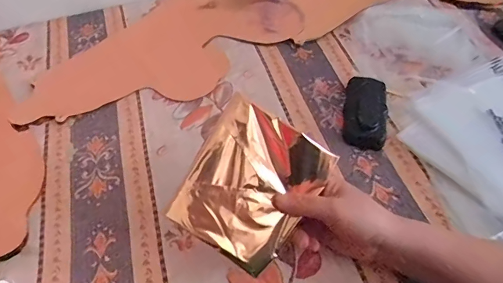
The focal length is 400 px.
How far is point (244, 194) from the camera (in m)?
0.373
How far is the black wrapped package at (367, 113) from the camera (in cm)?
51.2
